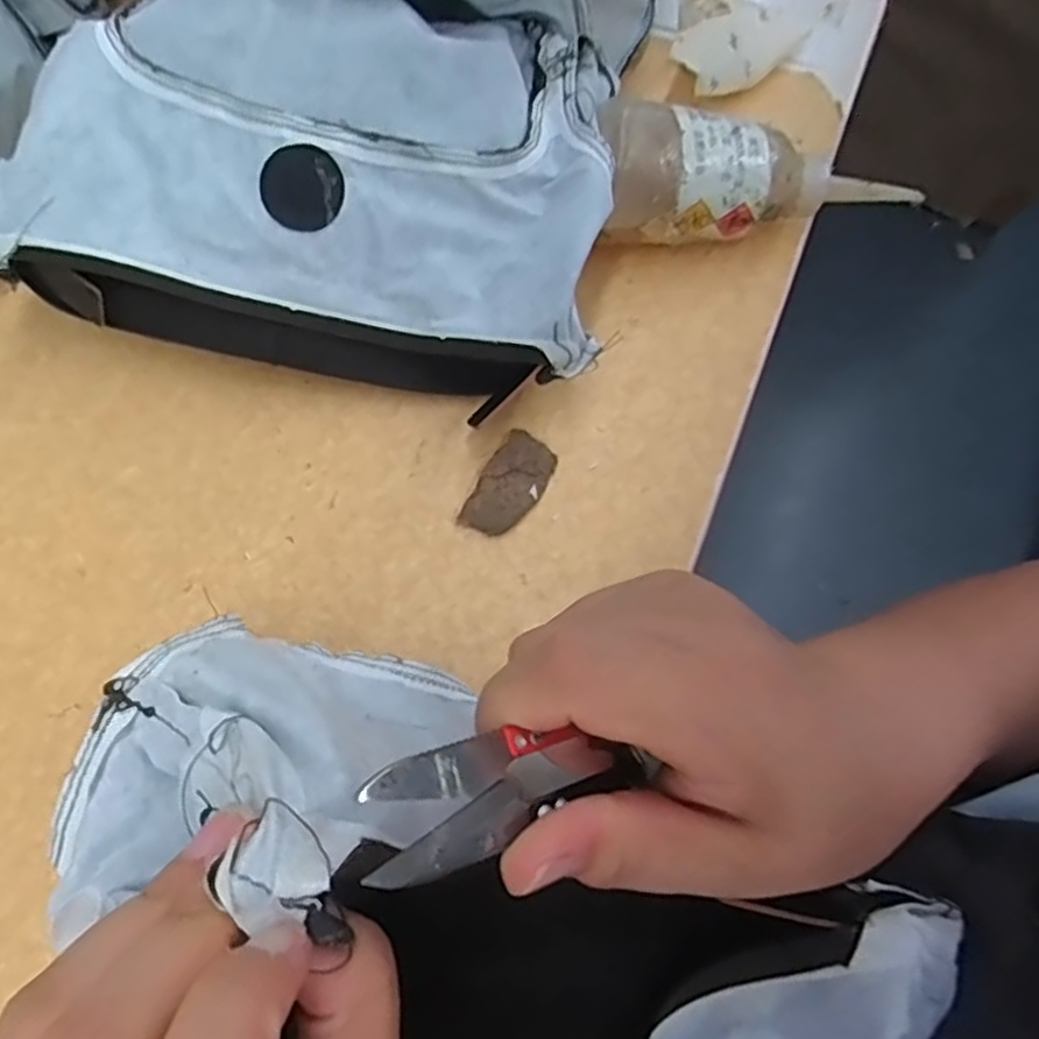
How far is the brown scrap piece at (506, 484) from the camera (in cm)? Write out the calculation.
Opposite edges: (537, 439), (481, 534)
Actual size ≈ 5.4 cm
Size in pixels = sqrt((537 - 481)^2 + (534 - 439)^2) = 110 px
Focal length ≈ 740 px
Distance from the camera = focal length * actual size / size in pixels = 740 * 5.4 / 110 = 36.3 cm
